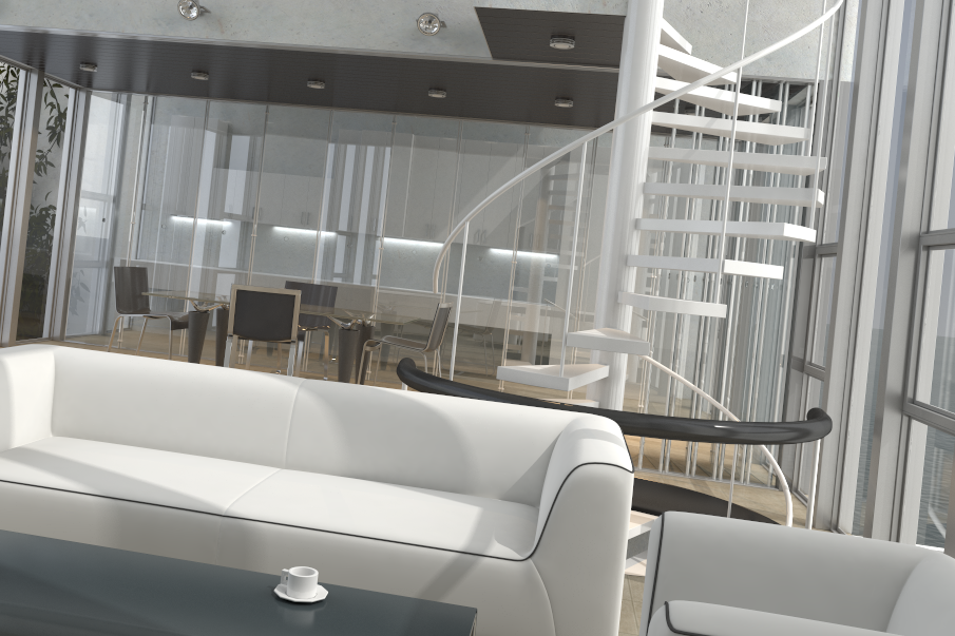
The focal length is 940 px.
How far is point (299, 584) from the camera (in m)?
2.321
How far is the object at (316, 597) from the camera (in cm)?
234.2
